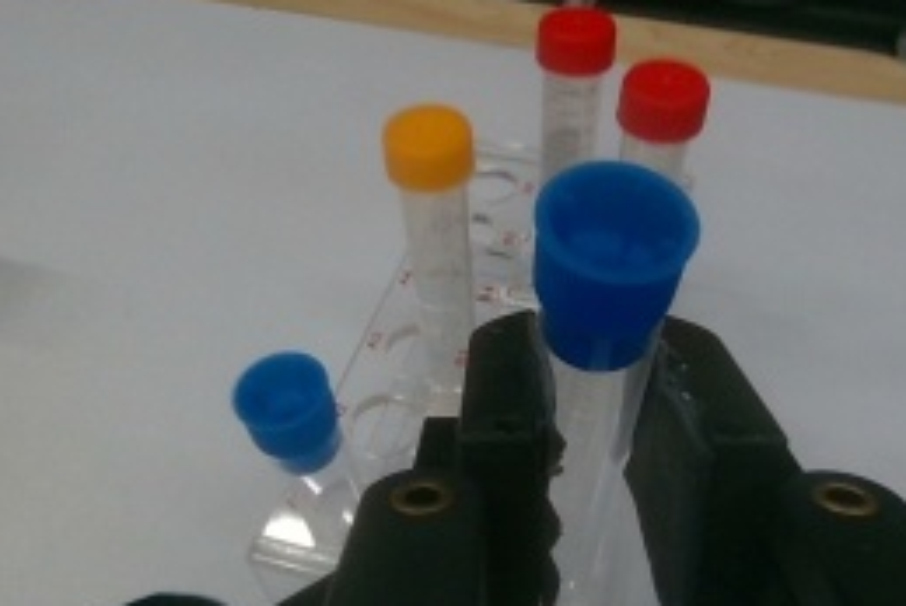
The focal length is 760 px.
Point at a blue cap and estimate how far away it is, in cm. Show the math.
Location: (613, 215)
Endpoints: (617, 162), (617, 366)
Apparent span = 366 − 162 = 204 px
True span ≈ 2.1 cm
Distance from the camera = focal length × true span ÷ apparent span = 760 × 2.1 ÷ 204 = 7.8 cm
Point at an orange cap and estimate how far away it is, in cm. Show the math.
Location: (428, 131)
Endpoints: (386, 148), (470, 148)
Apparent span = 470 − 386 = 84 px
True span ≈ 1.9 cm
Distance from the camera = focal length × true span ÷ apparent span = 760 × 1.9 ÷ 84 = 17.2 cm
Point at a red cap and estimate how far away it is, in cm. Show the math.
Location: (666, 85)
Endpoints: (620, 92), (703, 108)
Apparent span = √((703 − 620)² + (108 − 92)²) = 85 px
True span ≈ 1.9 cm
Distance from the camera = focal length × true span ÷ apparent span = 760 × 1.9 ÷ 85 = 17.0 cm
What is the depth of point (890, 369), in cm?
28.5
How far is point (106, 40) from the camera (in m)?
0.438
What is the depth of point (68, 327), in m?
0.293
